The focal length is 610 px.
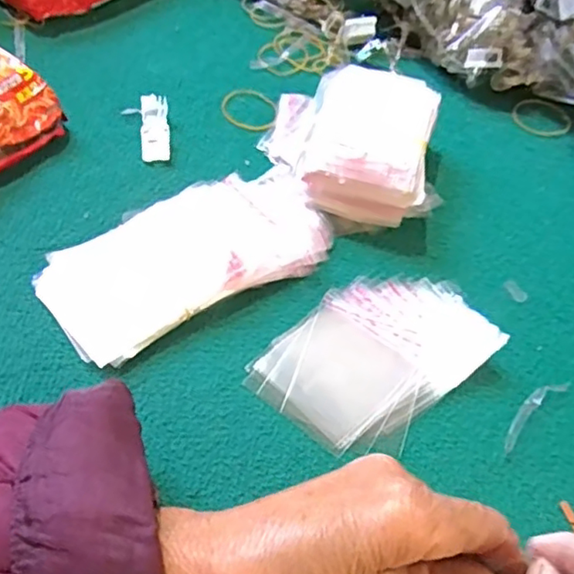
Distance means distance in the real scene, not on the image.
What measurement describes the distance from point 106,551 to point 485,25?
47.8 cm

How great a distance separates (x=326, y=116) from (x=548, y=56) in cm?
20.2

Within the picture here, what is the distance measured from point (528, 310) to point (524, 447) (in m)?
0.100

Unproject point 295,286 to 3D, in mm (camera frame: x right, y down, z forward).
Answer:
(4, 1, 396)

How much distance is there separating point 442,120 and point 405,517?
0.382 meters

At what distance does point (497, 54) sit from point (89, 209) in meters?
0.335

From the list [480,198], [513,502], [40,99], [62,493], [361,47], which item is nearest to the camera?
[62,493]

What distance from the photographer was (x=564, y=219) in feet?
1.559

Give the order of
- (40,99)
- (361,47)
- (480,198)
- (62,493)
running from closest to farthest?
(62,493) < (40,99) < (480,198) < (361,47)

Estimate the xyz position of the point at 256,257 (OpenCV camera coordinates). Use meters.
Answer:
(-0.020, -0.017, 0.384)

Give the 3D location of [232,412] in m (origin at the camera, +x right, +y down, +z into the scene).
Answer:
(-0.031, 0.071, 0.334)

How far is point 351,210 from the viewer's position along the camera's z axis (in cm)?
42.0

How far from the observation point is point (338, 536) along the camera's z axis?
0.670ft

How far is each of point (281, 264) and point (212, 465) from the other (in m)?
0.136

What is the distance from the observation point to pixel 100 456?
8.74 inches

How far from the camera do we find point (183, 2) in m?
0.572

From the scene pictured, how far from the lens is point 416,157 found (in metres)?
0.426

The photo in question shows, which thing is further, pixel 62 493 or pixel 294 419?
pixel 294 419

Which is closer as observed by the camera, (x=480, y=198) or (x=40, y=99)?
(x=40, y=99)

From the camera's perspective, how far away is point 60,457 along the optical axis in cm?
22.0

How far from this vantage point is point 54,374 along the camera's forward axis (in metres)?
0.329

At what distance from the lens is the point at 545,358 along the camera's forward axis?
1.293 ft

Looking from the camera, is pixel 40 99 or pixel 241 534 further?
pixel 40 99
